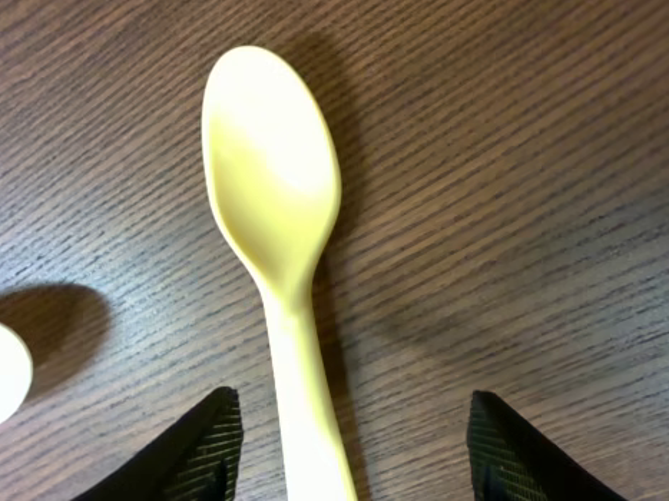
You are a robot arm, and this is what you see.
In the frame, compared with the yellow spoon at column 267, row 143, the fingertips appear lower.
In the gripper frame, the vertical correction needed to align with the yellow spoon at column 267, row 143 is 4.5 centimeters up.
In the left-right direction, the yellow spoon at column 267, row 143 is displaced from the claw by 2.2 centimeters left.
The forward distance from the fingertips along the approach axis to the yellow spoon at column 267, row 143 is 4.3 centimeters.
